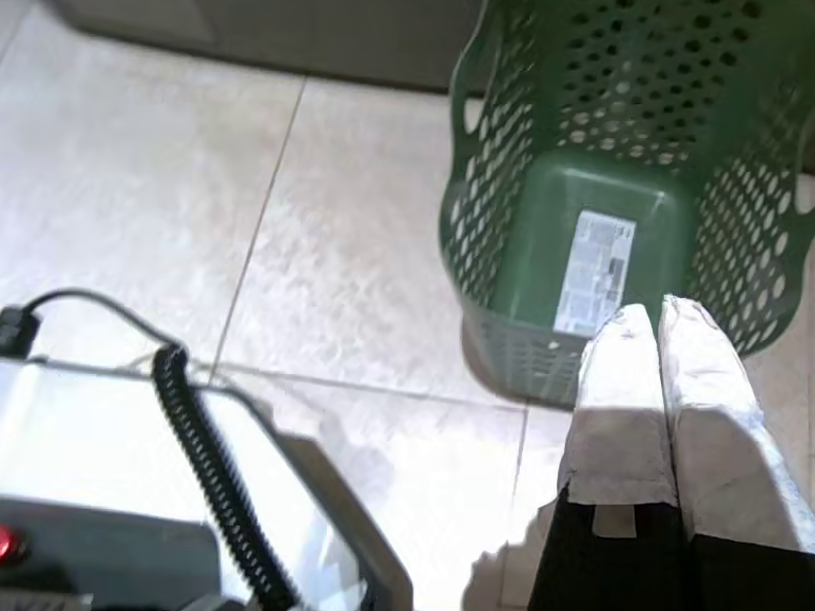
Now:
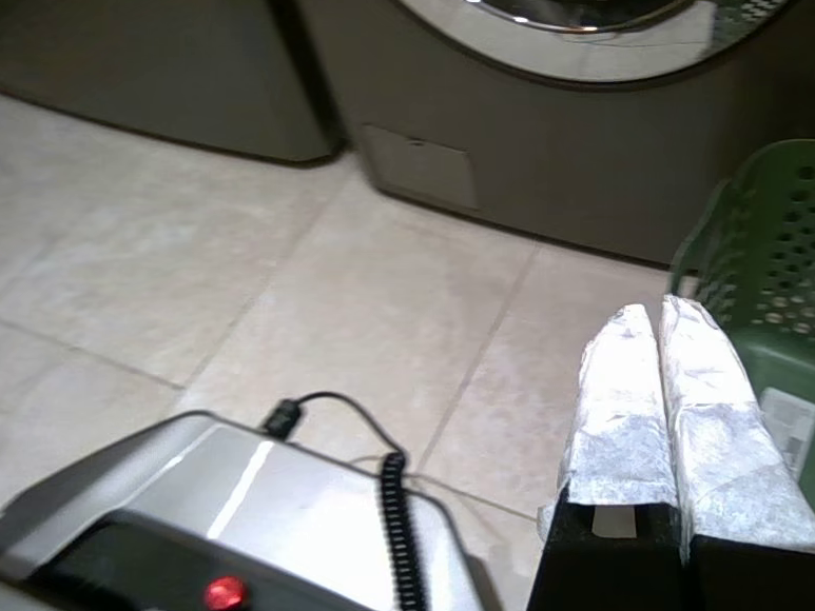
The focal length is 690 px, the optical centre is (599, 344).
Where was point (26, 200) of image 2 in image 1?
out of view
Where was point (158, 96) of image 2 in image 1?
out of view
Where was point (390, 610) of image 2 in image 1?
[206, 518]
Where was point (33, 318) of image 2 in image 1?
out of view
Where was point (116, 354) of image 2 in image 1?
out of view
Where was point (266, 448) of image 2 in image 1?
out of view
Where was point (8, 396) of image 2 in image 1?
out of view
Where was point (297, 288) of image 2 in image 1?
out of view
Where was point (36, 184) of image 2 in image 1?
out of view
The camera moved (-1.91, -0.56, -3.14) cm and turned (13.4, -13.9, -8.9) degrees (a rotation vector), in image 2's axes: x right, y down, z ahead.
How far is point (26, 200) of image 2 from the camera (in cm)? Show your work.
Match in image 1: out of view, so can't triangulate
Depth ≈ 105.8 cm
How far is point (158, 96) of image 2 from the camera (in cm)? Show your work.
Match in image 1: out of view, so can't triangulate
Depth ≈ 101.2 cm
